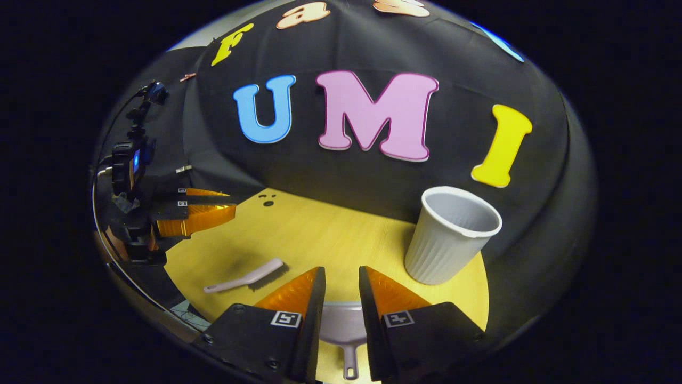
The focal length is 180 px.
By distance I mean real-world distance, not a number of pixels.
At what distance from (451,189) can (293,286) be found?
1.510 feet

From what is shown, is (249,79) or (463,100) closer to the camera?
(463,100)

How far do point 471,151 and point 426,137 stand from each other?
0.135 metres

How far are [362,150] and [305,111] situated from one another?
21.3cm

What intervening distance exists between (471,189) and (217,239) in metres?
0.890

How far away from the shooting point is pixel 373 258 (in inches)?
18.77

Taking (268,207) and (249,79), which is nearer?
(249,79)

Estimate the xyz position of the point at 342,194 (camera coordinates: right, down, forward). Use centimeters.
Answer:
(0.3, -0.5, 60.4)

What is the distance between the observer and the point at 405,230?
58.0 centimetres

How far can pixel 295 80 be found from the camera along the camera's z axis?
14.30 inches

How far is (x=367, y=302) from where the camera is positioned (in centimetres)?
9.0

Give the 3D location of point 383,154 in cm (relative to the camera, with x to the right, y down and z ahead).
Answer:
(11.5, -13.0, 45.1)

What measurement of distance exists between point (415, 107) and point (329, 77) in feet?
0.765

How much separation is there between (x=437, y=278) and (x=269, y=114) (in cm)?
72.3

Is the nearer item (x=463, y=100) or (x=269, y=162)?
(x=463, y=100)

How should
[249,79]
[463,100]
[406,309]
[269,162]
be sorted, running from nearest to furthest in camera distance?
[406,309] < [463,100] < [249,79] < [269,162]

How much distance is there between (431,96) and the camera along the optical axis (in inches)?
11.57

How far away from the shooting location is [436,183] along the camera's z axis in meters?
0.451

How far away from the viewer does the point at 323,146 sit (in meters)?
0.488

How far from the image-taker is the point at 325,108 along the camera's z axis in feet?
1.336

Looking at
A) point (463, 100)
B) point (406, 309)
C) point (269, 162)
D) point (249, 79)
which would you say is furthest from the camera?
point (269, 162)

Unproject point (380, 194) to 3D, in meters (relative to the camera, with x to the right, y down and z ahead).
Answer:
(0.127, -0.005, 0.556)

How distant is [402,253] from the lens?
0.493m
